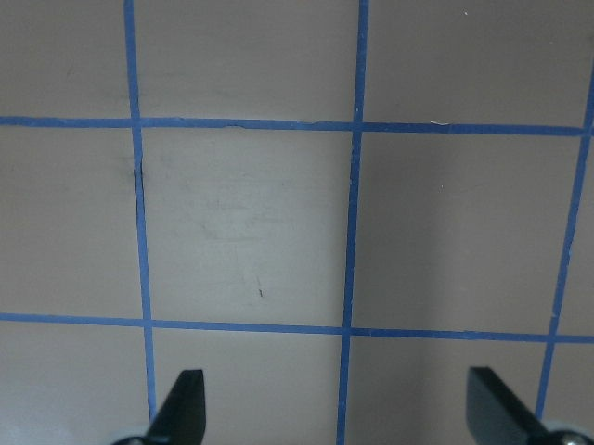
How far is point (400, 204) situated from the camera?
18.71 inches

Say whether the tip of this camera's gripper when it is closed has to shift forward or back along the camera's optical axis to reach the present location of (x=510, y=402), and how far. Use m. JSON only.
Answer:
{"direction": "back", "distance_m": 0.041}

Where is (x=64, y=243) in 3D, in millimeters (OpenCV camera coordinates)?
(-276, 25, 500)

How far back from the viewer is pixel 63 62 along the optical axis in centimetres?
45.6

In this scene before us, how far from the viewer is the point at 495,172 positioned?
46.4 cm

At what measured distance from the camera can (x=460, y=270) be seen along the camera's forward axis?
0.489 m

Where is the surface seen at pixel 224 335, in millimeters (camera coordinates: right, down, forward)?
(-93, 137, 518)

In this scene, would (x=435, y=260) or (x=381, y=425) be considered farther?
(x=381, y=425)

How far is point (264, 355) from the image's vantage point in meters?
0.522

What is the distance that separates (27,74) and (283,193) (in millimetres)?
303

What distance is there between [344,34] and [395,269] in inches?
10.23

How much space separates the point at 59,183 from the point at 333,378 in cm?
39.4

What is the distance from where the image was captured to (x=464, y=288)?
494mm

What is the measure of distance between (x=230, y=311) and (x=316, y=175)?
0.192 metres

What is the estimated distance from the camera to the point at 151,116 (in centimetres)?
46.5

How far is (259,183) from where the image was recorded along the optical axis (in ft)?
1.563

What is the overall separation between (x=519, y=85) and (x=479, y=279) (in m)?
0.214

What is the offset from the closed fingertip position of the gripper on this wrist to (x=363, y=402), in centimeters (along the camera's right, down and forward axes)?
(6.5, 16.6, 37.1)

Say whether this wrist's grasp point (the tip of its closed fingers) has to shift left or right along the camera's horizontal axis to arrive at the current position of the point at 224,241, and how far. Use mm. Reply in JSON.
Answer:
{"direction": "left", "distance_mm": 100}

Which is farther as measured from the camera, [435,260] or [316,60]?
[435,260]

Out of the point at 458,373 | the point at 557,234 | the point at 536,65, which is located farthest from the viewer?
the point at 458,373

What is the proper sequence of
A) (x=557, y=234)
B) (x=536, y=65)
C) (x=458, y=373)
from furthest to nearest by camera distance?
(x=458, y=373), (x=557, y=234), (x=536, y=65)

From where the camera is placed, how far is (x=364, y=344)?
0.514 meters

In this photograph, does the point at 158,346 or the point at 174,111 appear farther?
the point at 158,346

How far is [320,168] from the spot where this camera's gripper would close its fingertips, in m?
0.331

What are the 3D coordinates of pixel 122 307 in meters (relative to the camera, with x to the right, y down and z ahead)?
(-0.214, 0.103, 0.515)

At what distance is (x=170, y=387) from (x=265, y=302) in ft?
0.550
